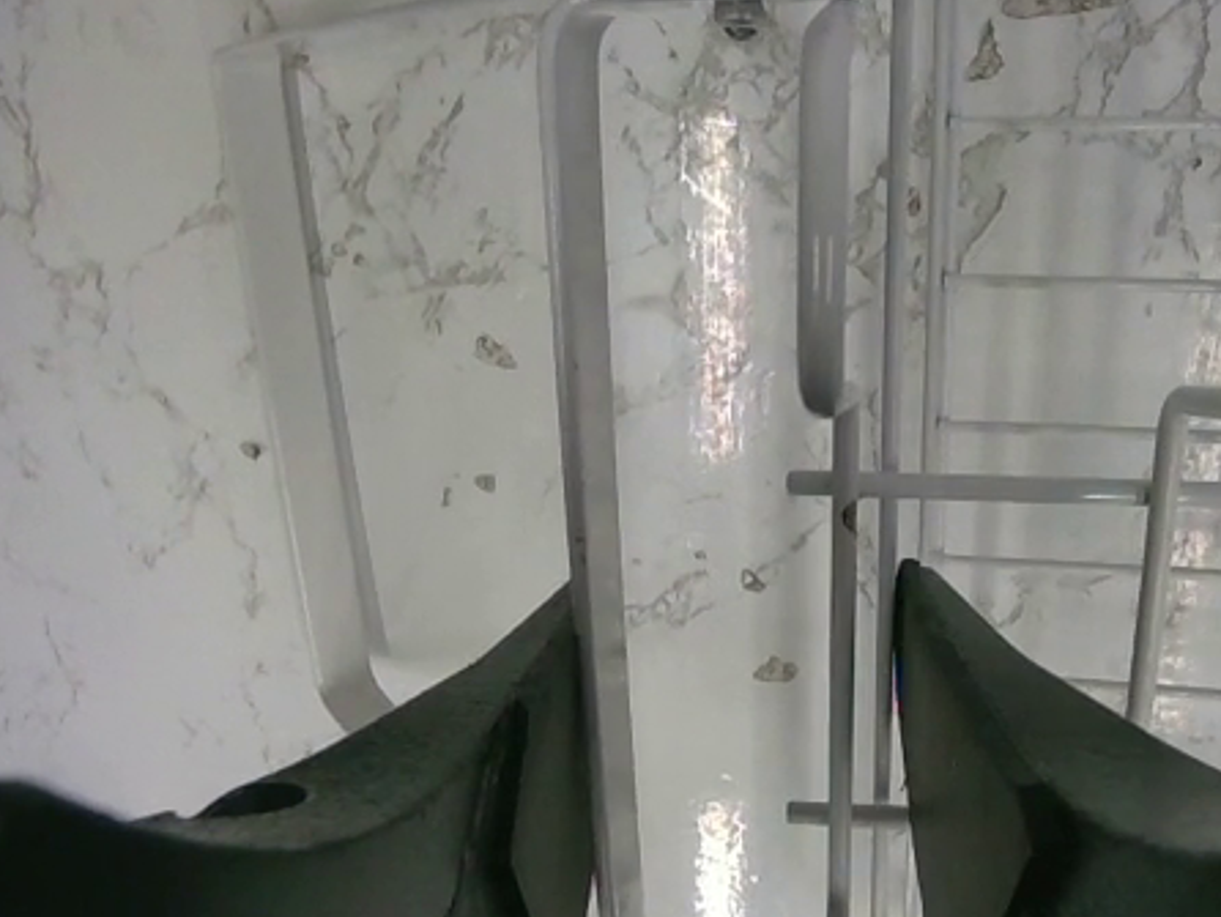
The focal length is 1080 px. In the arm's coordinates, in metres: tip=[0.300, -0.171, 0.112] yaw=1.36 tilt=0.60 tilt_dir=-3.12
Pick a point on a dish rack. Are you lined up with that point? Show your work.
Dish rack: pixel (261, 91)
Spot straight below the gripper: (829, 414)
Offset right in the picture ≈ -0.130 m
Offset up in the picture ≈ 0.072 m
Picture right, in the arm's axes = (cos(yaw), sin(yaw)) = (cos(1.36), sin(1.36)) = (0.209, 0.978)
Picture up, in the arm's axes = (-sin(yaw), cos(yaw)) = (-0.978, 0.209)
Move = offset right · picture right + offset up · picture up = -0.130 · (0.209, 0.978) + 0.072 · (-0.978, 0.209) = (-0.098, -0.112) m
Goal = tip + move = (0.300, -0.171) + (-0.098, -0.112) = (0.202, -0.283) m
Distance to move = √((-0.098)² + (-0.112)²) = 0.149 m
Lined up (within 0.02 m)? 0.149 ≥ 0.02, so no
